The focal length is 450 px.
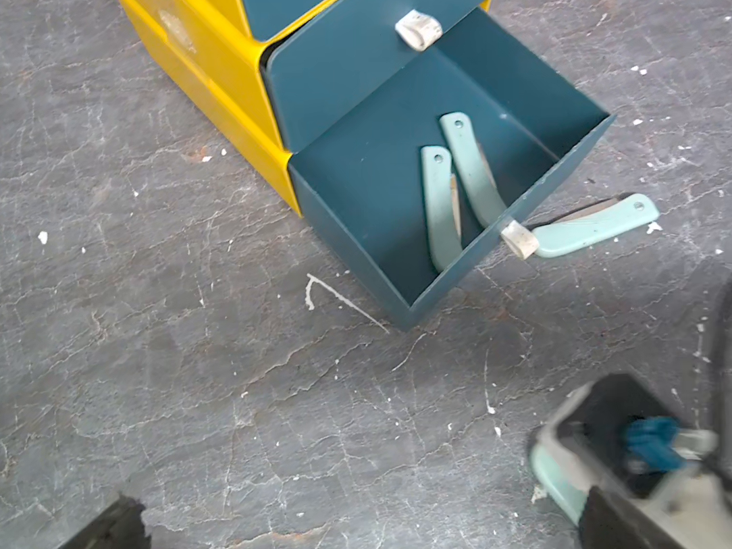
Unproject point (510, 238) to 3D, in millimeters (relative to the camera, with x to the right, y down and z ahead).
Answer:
(92, -22, 290)

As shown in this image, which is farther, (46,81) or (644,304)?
(46,81)

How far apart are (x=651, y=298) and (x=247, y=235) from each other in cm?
28.9

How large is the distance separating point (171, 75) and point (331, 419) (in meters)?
0.276

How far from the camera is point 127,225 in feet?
1.113

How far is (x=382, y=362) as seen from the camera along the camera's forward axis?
0.989ft

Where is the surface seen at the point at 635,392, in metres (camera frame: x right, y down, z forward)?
(0.100, 0.041, 0.168)

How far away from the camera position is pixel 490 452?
0.281 metres

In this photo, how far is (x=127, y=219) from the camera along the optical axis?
1.119ft

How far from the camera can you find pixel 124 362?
30.3 centimetres

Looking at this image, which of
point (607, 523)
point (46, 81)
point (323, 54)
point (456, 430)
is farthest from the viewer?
point (46, 81)

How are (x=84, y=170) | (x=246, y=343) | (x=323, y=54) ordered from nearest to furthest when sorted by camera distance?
(x=323, y=54), (x=246, y=343), (x=84, y=170)

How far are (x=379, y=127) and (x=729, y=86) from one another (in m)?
0.295

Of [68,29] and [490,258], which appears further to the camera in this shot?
[68,29]

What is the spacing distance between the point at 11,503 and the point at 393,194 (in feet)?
1.007

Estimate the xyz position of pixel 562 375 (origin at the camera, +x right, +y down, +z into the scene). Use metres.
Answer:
(0.128, 0.062, 0.296)

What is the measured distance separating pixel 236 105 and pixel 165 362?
0.164 meters

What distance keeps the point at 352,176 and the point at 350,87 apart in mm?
91

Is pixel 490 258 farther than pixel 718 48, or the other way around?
pixel 718 48

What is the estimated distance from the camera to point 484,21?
325 mm

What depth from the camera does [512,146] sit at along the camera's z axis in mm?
355

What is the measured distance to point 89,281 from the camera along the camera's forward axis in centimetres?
32.4

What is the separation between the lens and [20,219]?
13.49 inches
